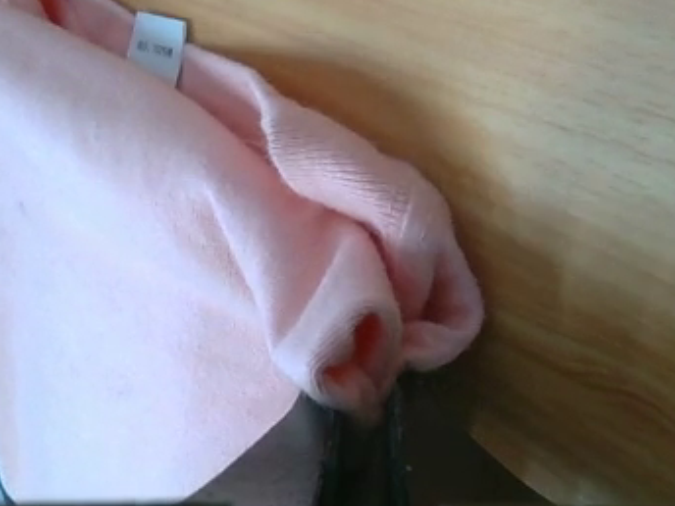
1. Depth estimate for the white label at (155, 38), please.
7.3 inches.
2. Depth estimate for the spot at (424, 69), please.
4.8 inches.
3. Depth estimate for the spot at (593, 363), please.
4.3 inches.
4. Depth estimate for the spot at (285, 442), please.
3.8 inches.
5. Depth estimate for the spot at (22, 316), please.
10.0 inches.
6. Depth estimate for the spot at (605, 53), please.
3.7 inches.
